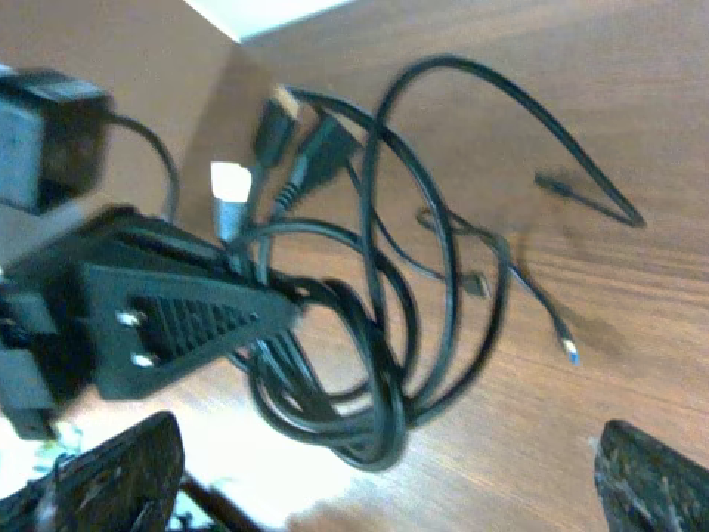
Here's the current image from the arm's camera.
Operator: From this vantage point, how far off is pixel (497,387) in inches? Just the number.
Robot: 15.2
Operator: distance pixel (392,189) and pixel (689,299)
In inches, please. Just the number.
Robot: 12.8
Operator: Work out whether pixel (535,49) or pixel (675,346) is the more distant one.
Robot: pixel (535,49)
